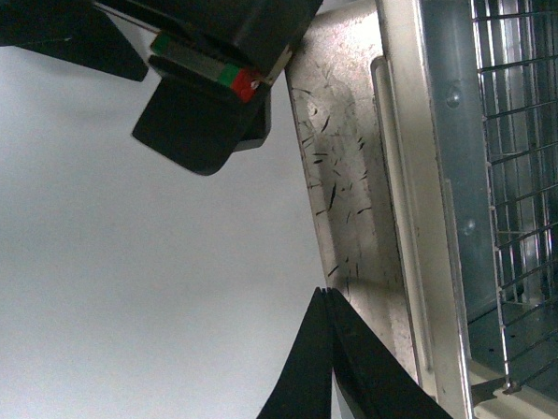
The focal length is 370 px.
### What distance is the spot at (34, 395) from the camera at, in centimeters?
Roughly 20.4 cm from the viewpoint.

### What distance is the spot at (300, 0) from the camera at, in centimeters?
Roughly 7.6 cm from the viewpoint.

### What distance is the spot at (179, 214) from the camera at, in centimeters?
Roughly 22.6 cm from the viewpoint.

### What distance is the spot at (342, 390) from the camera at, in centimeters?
Roughly 8.1 cm from the viewpoint.

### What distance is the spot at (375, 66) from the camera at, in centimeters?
Roughly 9.0 cm from the viewpoint.

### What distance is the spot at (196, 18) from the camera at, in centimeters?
Roughly 7.1 cm from the viewpoint.

